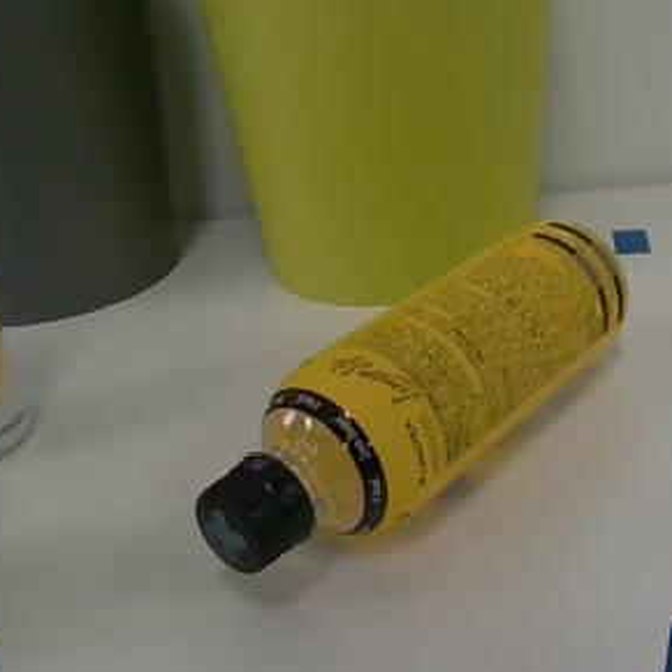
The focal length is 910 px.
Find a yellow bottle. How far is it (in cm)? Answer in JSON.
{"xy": [441, 378], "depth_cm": 29.8}
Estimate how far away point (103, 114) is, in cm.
49.8
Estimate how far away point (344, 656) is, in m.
0.27
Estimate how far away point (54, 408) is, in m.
0.43
